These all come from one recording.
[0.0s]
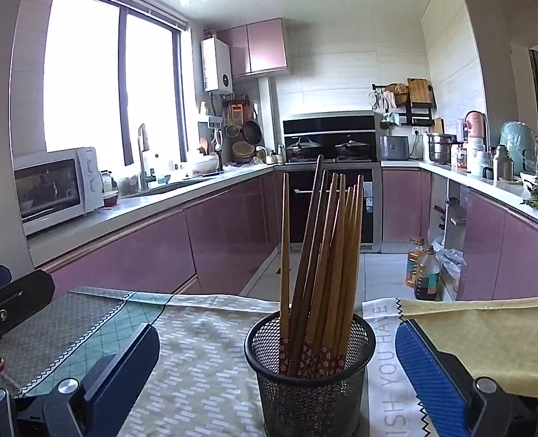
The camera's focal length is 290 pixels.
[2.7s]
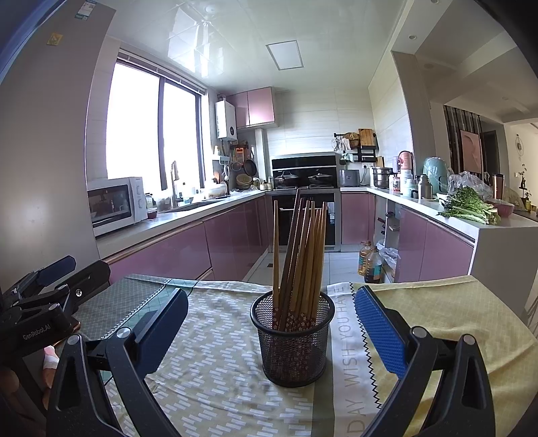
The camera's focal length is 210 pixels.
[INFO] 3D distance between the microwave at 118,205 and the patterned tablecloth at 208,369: 0.93m
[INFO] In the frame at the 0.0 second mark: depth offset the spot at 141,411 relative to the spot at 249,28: -2.28m
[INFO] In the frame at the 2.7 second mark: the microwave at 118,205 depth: 0.80m
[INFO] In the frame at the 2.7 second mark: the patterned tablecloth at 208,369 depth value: 0.22m
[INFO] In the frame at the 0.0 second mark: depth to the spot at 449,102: 1.99m
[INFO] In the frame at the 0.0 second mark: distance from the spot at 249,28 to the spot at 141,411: 3.11m
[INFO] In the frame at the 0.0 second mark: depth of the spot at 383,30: 2.37m
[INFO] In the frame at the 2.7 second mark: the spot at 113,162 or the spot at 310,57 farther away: the spot at 310,57
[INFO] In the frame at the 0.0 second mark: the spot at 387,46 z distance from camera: 2.41m
